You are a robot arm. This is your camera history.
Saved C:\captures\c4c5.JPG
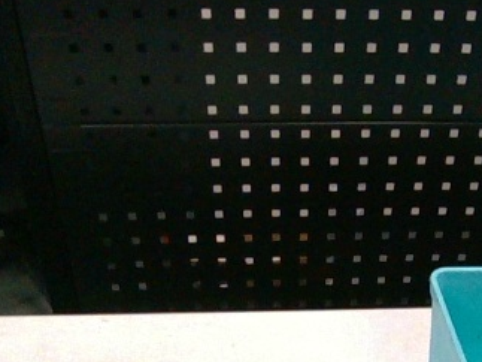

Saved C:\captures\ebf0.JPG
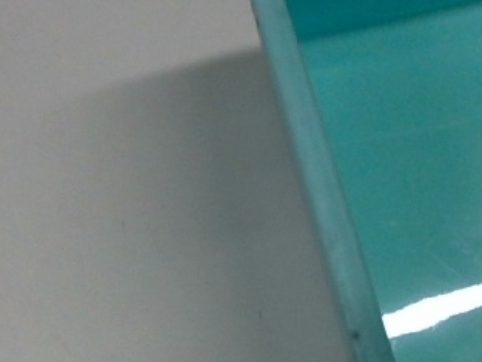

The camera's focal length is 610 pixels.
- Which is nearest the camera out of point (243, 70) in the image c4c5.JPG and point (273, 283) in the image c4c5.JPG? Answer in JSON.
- {"value": "point (243, 70) in the image c4c5.JPG"}
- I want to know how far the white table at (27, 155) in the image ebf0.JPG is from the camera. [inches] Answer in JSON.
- {"value_in": 7.8}
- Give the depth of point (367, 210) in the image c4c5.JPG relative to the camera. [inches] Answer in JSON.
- {"value_in": 31.2}
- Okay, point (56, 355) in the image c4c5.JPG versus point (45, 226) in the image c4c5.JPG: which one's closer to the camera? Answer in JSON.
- {"value": "point (56, 355) in the image c4c5.JPG"}
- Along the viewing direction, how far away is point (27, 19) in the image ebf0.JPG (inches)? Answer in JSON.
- {"value_in": 8.9}
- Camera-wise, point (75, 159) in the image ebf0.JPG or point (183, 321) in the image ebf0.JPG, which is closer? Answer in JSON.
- {"value": "point (183, 321) in the image ebf0.JPG"}
